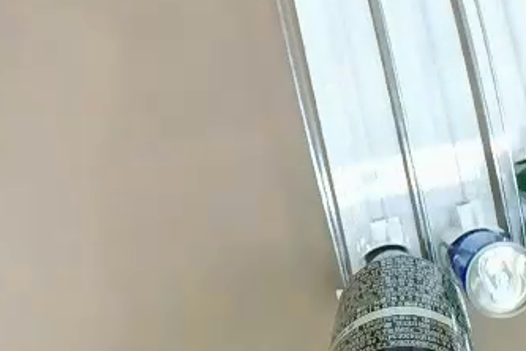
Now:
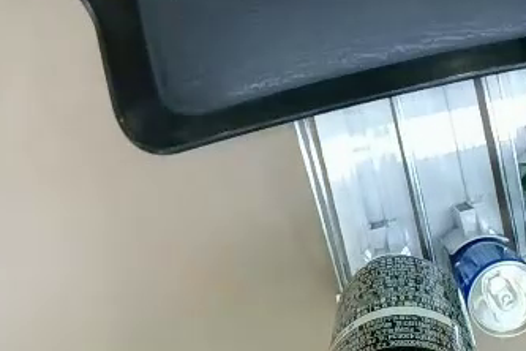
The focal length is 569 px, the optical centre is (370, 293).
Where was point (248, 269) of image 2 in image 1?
[251, 263]
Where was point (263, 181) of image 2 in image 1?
[267, 177]
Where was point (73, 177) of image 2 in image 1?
[83, 171]
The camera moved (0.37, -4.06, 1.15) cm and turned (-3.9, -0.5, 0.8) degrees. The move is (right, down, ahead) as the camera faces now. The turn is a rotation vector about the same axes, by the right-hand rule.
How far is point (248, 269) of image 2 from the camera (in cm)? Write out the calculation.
In image 1: (251, 263)
Lens distortion: small
Corrected for the turn = (251, 263) rotated by (3.9, 0.5, -0.8) degrees = (255, 226)
Shift in y = 226 − 269 = -43 px
Pixels from centre = 226 − 293 = -67 px
Depth = (focal length × move down − pixels from centre × move ahead) ÷ shift = (569 × (-4.06) − (-67) × 1.15) ÷ (-43) = (-2310.14 − (-77.05)) ÷ (-43) = -2233.09 ÷ (-43) = 51.9 cm
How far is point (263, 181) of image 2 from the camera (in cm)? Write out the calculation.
In image 1: (267, 177)
Lens distortion: small
Corrected for the turn = (267, 177) rotated by (3.9, 0.5, -0.8) degrees = (269, 138)
Shift in y = 138 − 181 = -43 px
Pixels from centre = 138 − 293 = -155 px
Depth = (focal length × move down − pixels from centre × move ahead) ÷ shift = (569 × (-4.06) − (-155) × 1.15) ÷ (-43) = (-2310.14 − (-178.25)) ÷ (-43) = -2131.89 ÷ (-43) = 49.6 cm
